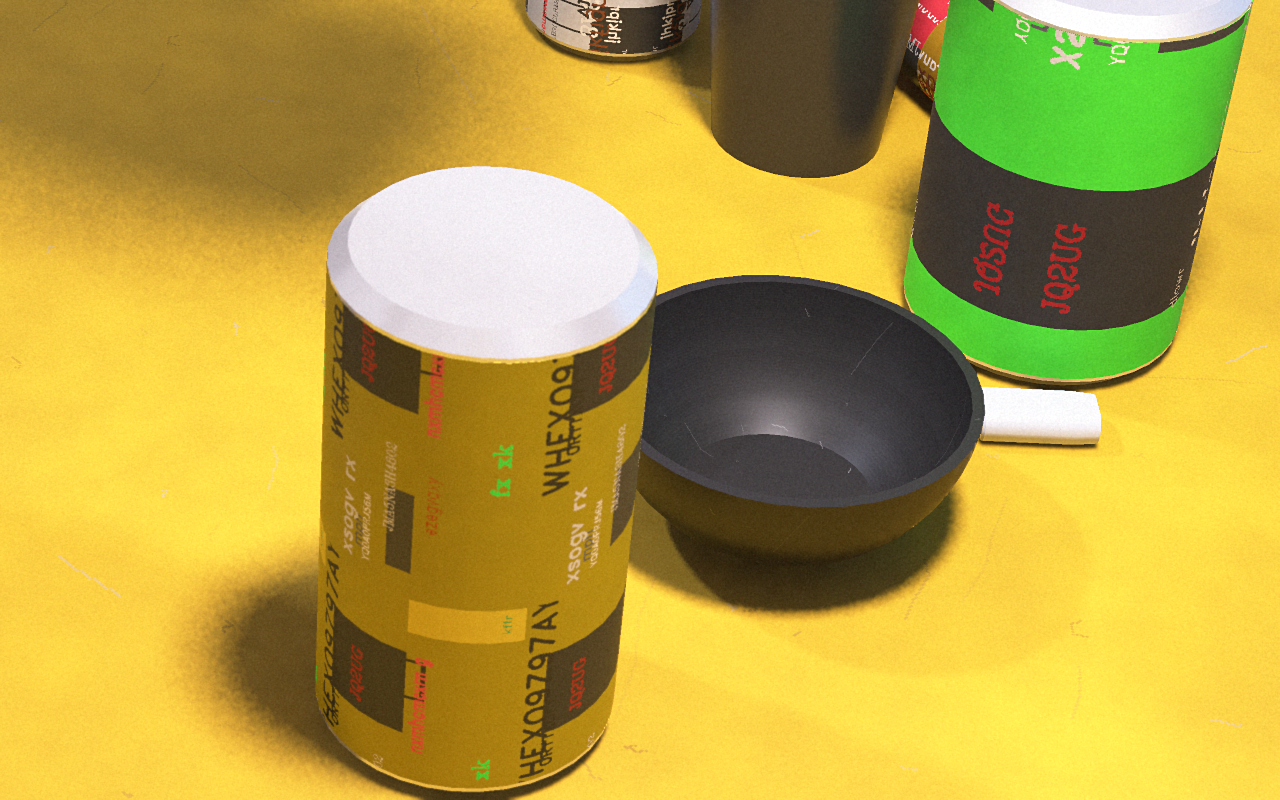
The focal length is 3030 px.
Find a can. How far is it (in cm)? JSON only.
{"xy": [478, 473], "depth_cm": 59.3}
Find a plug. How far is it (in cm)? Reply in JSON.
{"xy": [1040, 416], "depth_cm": 76.3}
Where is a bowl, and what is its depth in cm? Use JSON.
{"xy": [800, 418], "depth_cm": 75.6}
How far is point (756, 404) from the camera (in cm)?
75.7
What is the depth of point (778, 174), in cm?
86.1
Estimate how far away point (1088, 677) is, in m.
0.70
